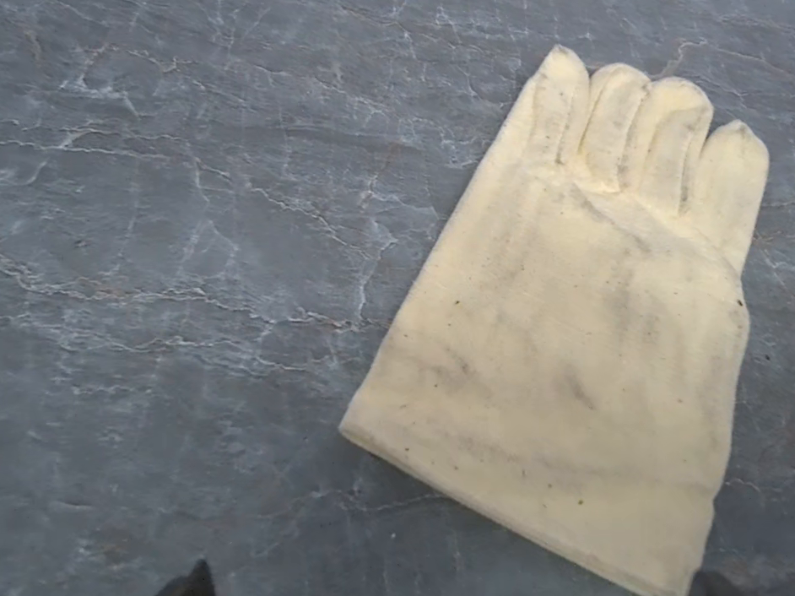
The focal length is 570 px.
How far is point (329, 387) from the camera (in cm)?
21.0
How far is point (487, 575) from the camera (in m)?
0.191
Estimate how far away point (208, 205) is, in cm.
23.6
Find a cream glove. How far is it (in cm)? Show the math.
Position in the image: (568, 352)
Edges: (445, 226), (737, 378)
Size in pixels = √((737 − 445)² + (378 − 226)²) = 329 px
Actual size ≈ 13.3 cm
Distance = focal length × actual size / size in pixels = 570 × 13.3 / 329 = 23.0 cm
